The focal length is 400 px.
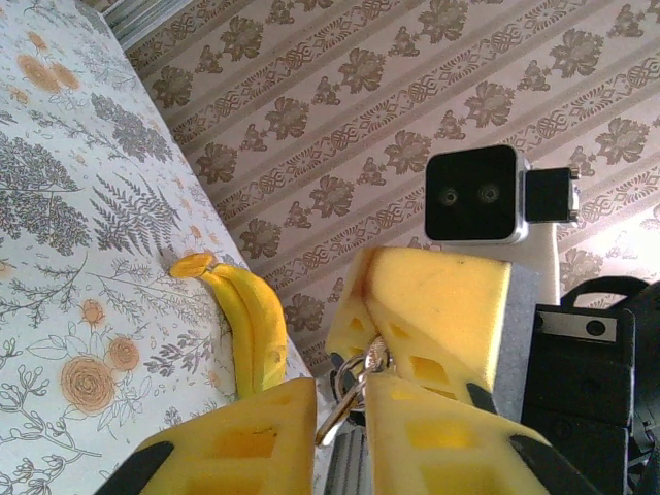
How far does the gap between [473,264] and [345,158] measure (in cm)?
54.2

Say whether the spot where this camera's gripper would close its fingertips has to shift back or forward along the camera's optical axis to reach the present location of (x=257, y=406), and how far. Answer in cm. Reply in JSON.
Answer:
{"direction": "back", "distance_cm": 1.8}

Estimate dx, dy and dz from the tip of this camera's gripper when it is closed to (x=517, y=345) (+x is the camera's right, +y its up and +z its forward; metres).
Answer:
(0.048, 0.008, 0.015)

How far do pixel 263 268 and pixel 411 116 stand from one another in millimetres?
335

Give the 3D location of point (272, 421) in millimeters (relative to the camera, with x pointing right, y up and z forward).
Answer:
(-11, -31, 71)

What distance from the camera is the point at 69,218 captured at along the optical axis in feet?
1.069

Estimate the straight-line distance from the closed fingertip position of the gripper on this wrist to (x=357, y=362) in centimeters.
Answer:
1.9

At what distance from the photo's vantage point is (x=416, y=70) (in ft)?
1.953

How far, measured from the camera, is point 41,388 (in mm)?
236

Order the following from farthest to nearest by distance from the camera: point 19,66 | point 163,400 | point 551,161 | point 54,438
point 551,161, point 19,66, point 163,400, point 54,438

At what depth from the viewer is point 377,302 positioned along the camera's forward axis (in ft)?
0.317

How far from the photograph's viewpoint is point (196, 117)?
2.125 feet

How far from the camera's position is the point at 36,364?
24.1cm

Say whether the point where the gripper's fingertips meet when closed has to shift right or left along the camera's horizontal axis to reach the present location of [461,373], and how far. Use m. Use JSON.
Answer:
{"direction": "right", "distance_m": 0.028}

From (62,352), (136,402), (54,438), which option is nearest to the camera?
(54,438)

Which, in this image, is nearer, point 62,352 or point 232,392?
point 62,352

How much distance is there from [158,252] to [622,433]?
1.317ft

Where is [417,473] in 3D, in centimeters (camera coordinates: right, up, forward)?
(1.2, -3.2, 5.6)

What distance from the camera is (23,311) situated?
0.820ft

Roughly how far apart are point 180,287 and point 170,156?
22.5 centimetres

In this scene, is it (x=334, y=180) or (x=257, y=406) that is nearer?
(x=257, y=406)

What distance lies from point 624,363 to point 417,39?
0.575m

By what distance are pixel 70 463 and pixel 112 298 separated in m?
0.129

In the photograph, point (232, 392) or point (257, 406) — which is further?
point (232, 392)

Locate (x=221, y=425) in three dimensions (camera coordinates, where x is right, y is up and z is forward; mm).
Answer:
(-20, -31, 71)

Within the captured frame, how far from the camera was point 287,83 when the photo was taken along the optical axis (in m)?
0.622

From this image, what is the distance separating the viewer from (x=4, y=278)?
0.250 m
